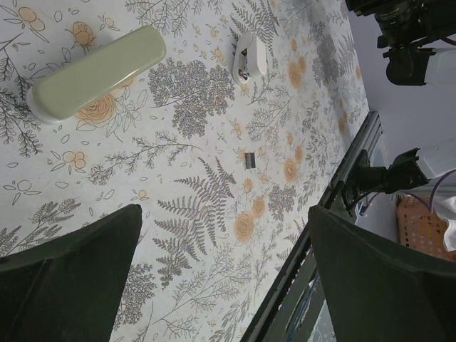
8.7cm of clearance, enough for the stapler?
Yep
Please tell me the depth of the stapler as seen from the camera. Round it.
35cm
